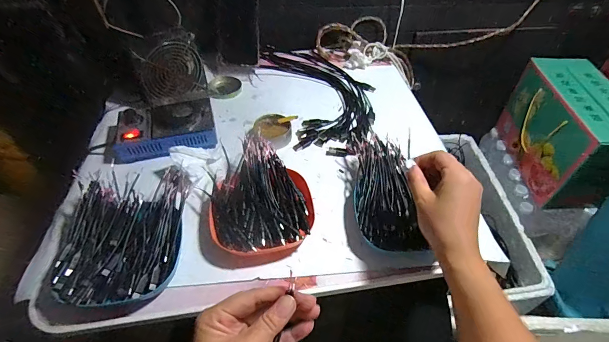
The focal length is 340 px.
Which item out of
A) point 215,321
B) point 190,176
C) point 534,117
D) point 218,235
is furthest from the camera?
point 534,117

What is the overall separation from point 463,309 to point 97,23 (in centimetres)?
87.0

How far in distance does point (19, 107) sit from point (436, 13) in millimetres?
1015

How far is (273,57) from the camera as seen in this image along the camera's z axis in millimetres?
794

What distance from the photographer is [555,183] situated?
78.0cm

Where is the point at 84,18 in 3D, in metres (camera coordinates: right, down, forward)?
(-0.453, -0.315, 0.755)

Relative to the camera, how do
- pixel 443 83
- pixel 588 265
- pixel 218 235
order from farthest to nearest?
pixel 443 83 > pixel 588 265 > pixel 218 235

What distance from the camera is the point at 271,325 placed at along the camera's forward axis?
0.28 m

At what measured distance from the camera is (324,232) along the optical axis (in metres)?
0.48

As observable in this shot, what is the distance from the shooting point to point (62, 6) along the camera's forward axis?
71.7cm

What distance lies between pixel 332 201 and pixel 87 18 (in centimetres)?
65.7

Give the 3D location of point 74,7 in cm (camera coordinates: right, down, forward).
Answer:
(-45.6, -32.6, 72.9)

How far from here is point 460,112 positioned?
0.99 metres

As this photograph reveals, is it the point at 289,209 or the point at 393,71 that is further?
the point at 393,71

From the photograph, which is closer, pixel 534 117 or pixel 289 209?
pixel 289 209

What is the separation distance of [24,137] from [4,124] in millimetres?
64

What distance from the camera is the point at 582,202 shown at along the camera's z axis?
0.82 m

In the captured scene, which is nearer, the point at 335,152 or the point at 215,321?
the point at 215,321

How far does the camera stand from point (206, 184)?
54.0cm

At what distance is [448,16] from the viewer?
77.6 centimetres

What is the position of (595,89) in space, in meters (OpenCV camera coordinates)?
(0.692, -0.194, 0.770)

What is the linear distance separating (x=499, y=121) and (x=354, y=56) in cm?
54.3

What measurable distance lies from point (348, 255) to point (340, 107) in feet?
1.04
